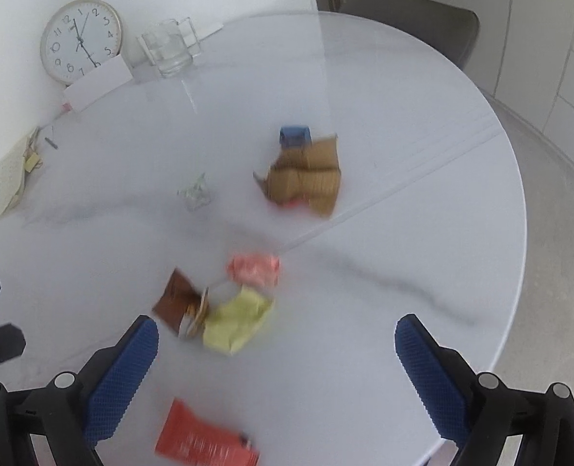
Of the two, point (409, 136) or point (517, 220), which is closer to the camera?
point (517, 220)

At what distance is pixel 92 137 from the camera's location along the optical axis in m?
0.50

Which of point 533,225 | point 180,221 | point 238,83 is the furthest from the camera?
point 533,225

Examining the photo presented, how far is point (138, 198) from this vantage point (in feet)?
1.19

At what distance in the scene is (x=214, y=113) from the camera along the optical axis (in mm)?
439

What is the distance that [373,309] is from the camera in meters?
0.24

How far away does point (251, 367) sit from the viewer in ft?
0.74

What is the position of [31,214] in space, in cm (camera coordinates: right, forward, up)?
(-48.0, 41.2, 3.7)

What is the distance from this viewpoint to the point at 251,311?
23.6cm

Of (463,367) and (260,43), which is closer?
(463,367)

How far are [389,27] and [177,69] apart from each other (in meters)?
0.50

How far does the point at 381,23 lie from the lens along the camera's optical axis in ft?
1.88

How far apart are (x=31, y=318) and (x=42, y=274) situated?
0.221ft

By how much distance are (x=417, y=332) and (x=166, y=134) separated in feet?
1.50

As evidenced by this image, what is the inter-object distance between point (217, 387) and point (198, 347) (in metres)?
0.04

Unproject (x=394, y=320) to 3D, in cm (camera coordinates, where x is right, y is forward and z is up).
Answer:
(8.8, 22.8, -7.1)

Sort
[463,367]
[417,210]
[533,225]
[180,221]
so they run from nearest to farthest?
[463,367] → [417,210] → [180,221] → [533,225]

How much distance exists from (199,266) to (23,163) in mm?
602

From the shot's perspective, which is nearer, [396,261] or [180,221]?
[396,261]

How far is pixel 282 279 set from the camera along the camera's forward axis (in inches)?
10.45

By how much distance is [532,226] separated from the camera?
0.99 metres

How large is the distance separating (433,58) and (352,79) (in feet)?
0.64

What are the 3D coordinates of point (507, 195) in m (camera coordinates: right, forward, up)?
(0.248, 0.269, 0.043)
